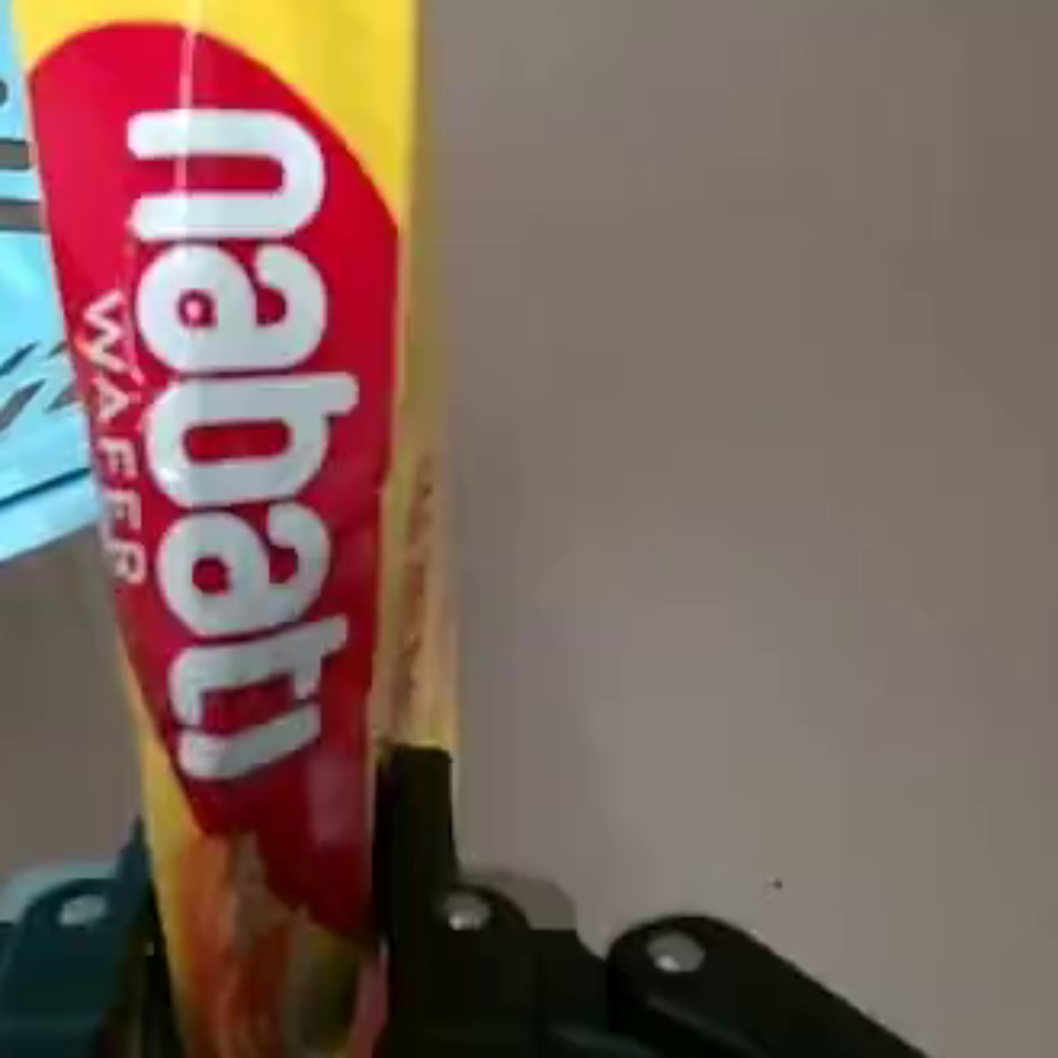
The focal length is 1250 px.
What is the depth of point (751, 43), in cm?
40.6
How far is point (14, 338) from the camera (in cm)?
41.7
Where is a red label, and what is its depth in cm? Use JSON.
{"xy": [226, 245], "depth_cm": 8.4}
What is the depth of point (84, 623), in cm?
44.6
